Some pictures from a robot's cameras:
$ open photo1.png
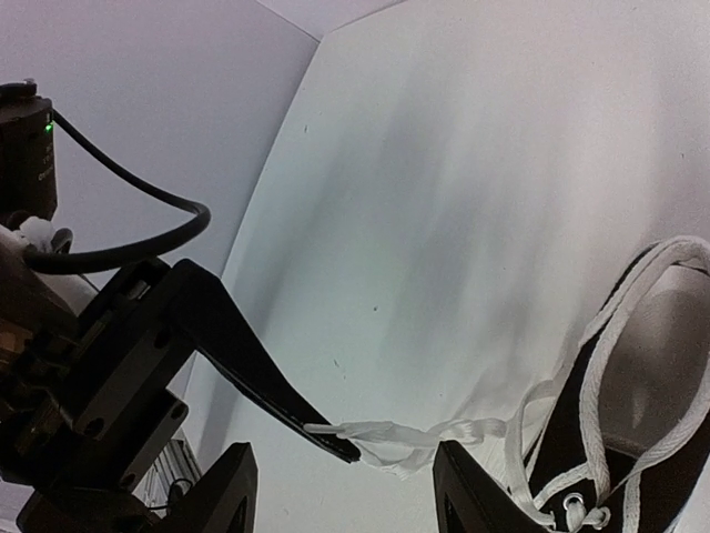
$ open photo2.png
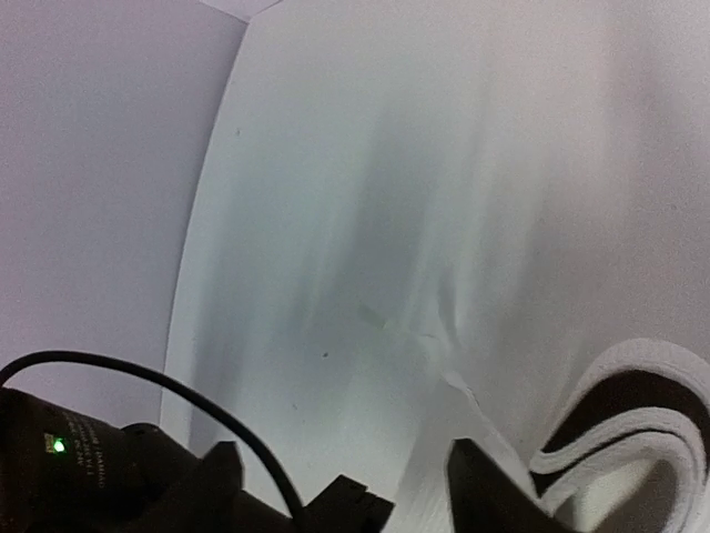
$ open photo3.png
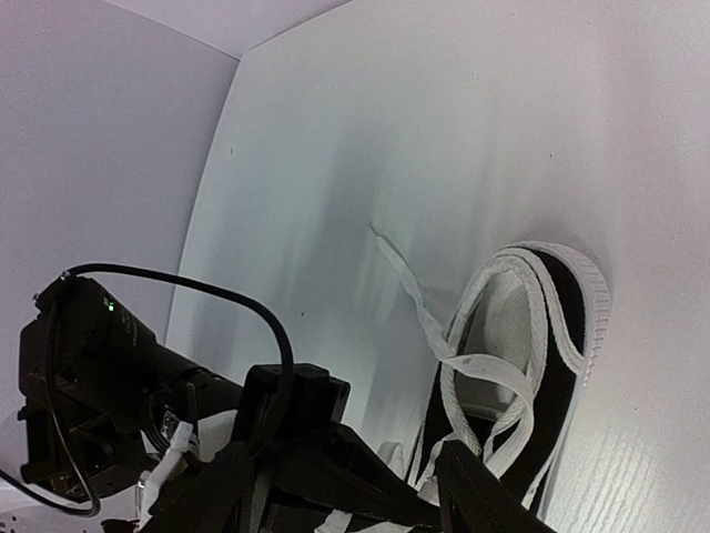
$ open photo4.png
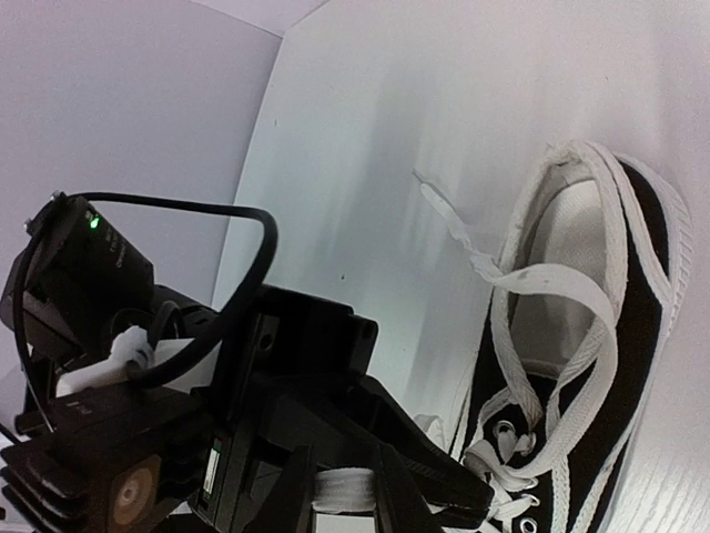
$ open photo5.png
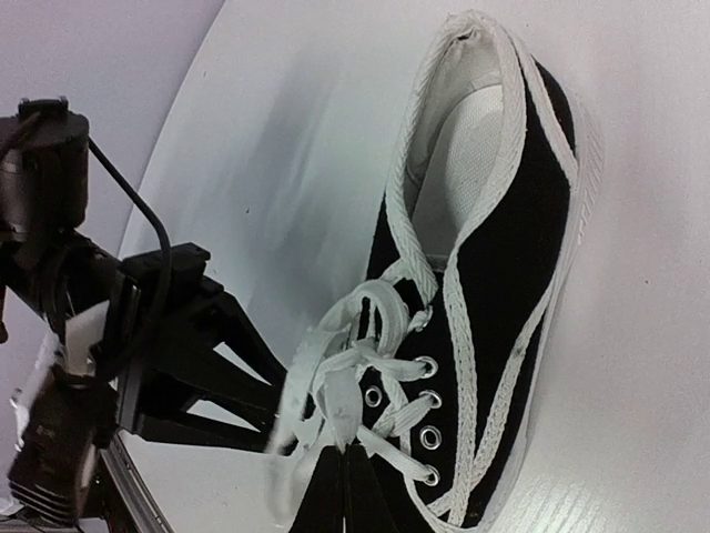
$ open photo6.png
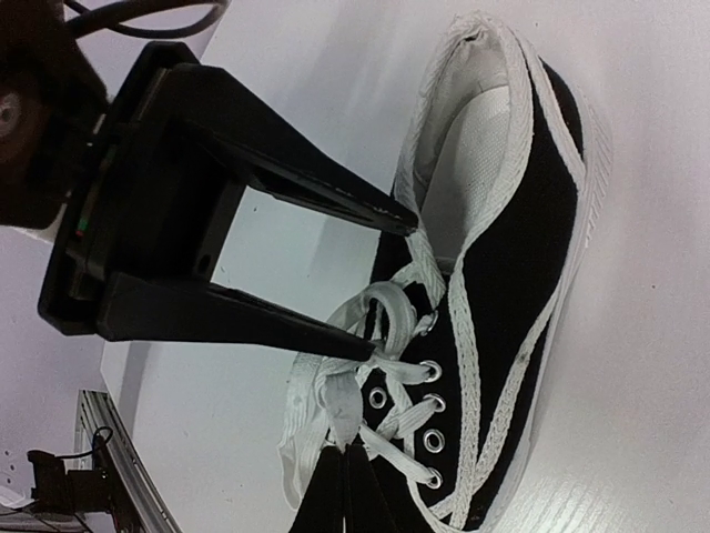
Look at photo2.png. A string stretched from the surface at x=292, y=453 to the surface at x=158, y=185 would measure 39.5cm.
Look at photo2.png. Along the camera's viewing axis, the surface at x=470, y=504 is 7.7cm out.
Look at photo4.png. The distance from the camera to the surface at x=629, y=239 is 9.0cm.
